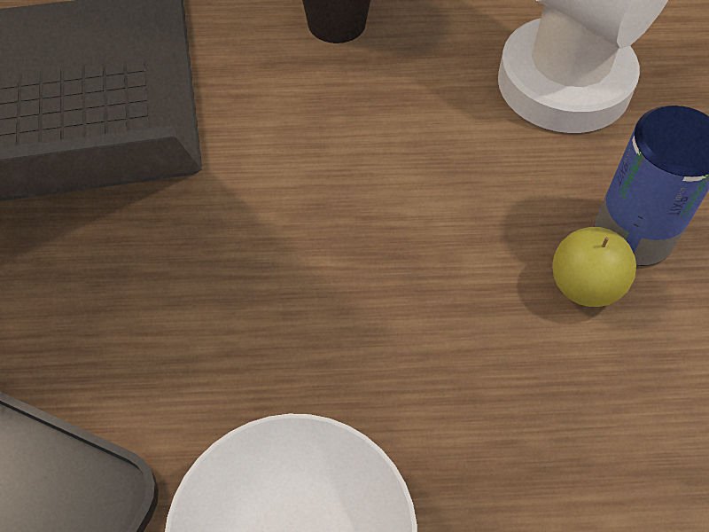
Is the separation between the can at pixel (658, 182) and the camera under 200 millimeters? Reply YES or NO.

NO

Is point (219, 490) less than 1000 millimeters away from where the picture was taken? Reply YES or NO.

YES

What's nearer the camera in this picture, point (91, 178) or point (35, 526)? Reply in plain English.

Point (35, 526) is closer.

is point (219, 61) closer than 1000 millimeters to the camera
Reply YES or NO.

YES

